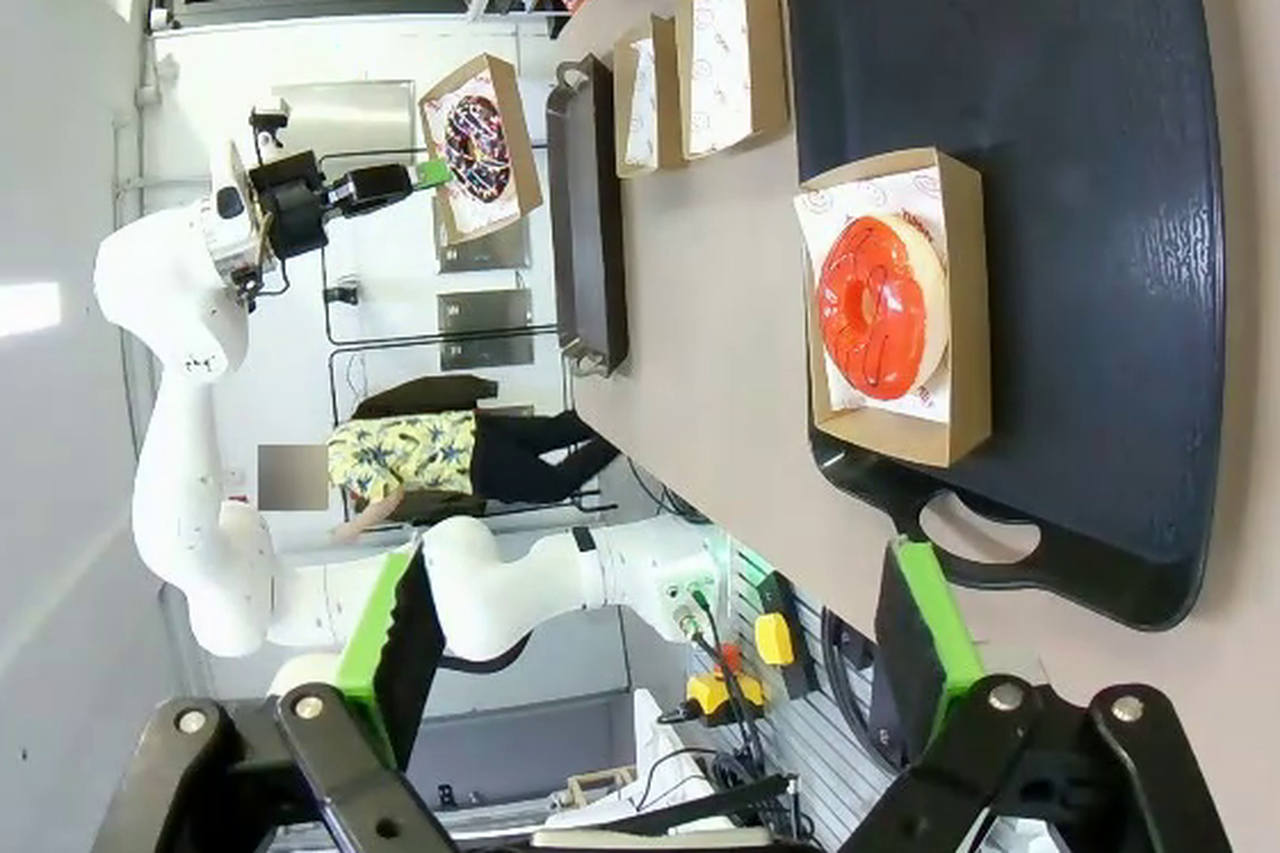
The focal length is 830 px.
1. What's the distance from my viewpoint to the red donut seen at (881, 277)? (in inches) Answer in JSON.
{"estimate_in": 15.5}
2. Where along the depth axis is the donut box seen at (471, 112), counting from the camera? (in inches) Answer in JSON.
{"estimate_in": 26.5}
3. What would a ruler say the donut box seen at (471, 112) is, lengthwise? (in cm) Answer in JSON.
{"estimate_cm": 14.4}
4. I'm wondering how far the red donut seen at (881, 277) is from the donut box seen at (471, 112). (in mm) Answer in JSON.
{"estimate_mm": 413}
